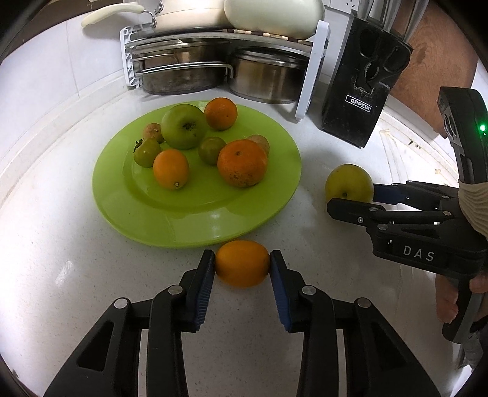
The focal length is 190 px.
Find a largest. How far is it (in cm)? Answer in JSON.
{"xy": [242, 162], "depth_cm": 14.5}
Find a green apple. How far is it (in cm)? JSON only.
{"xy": [184, 127], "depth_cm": 16.7}
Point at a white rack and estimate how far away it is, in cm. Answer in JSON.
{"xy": [311, 73], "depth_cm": 18.7}
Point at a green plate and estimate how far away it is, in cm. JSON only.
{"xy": [195, 223], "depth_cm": 13.5}
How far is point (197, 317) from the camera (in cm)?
6.6
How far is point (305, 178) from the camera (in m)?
0.20
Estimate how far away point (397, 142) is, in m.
0.32
